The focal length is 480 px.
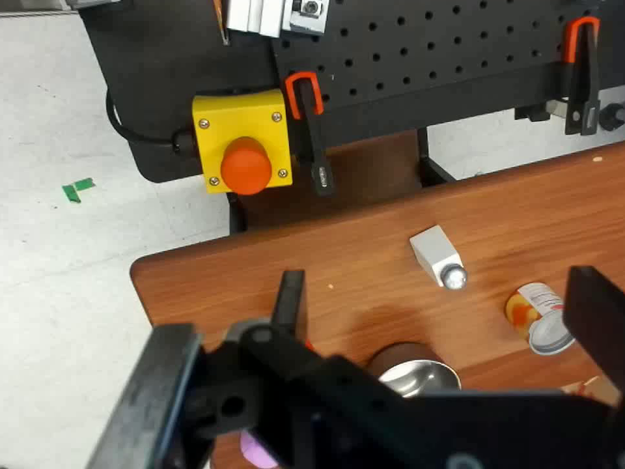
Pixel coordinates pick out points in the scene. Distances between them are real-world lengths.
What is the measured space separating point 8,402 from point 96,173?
76.8 cm

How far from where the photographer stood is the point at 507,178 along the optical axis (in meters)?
0.485

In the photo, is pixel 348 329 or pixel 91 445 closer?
pixel 348 329

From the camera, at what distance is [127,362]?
1.441 m

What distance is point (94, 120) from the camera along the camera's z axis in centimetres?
111.0

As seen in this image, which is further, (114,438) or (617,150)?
(617,150)

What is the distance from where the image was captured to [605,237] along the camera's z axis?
1.752 feet

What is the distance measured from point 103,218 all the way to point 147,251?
5.16 inches

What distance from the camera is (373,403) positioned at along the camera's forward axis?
0.281ft

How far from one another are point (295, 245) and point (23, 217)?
965 millimetres

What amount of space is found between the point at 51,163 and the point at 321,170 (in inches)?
37.27

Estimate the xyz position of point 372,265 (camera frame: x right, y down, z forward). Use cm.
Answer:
(6.4, 3.3, 51.1)

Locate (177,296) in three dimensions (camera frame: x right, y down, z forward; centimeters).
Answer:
(-13.6, 6.3, 49.9)

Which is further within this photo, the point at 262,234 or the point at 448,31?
the point at 262,234

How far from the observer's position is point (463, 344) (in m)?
0.578

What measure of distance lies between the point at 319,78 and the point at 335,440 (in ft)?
1.195

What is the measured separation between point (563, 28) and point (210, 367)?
457mm

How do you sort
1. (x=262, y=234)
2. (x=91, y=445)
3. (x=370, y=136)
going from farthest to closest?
(x=91, y=445) > (x=262, y=234) > (x=370, y=136)

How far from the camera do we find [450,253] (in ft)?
1.443

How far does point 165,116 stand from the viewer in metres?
0.419

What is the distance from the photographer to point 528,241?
52.2 cm

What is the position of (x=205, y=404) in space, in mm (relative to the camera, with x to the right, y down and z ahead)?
(-24, 38, 109)

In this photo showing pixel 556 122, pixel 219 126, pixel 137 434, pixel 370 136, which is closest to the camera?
pixel 137 434
